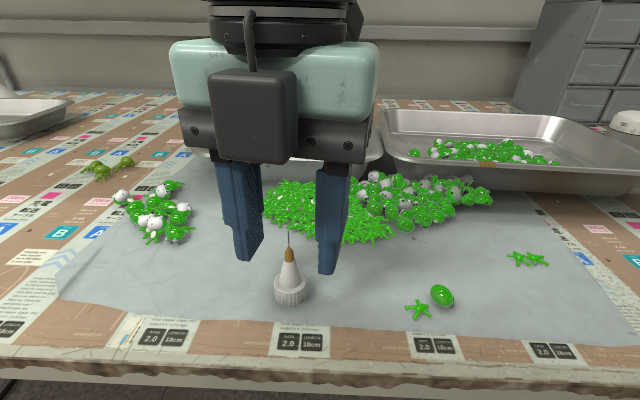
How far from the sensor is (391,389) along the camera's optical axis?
0.19 meters

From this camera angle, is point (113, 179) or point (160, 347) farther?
point (113, 179)

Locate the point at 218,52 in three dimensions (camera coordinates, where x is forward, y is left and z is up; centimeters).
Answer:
(13.4, 4.4, 6.4)

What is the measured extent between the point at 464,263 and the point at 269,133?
226 mm

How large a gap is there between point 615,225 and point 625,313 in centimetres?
14.3

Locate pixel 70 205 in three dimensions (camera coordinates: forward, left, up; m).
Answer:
(0.346, 0.281, -0.006)

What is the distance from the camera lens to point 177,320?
8.58 inches

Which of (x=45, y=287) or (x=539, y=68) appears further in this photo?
(x=539, y=68)

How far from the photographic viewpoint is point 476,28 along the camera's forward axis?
0.73 m

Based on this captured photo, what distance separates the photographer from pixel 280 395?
33.60 inches

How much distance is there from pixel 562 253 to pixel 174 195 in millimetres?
412

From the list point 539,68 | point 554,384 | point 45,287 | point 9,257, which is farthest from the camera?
point 539,68

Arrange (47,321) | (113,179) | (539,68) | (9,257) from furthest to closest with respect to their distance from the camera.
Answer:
(539,68)
(113,179)
(9,257)
(47,321)

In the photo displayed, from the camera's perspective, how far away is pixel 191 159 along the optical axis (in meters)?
0.46

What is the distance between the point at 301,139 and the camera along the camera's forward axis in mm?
146

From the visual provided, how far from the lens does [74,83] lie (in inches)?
33.39

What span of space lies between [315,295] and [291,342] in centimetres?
4.3

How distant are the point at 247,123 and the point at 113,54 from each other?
0.92 metres

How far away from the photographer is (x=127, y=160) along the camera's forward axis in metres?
0.42

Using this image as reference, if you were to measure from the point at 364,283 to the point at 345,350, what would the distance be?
62mm

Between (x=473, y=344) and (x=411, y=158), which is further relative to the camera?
(x=411, y=158)

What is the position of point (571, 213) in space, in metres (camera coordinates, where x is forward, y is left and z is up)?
(0.346, -0.284, -0.015)

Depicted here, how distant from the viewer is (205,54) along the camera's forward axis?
0.14 meters
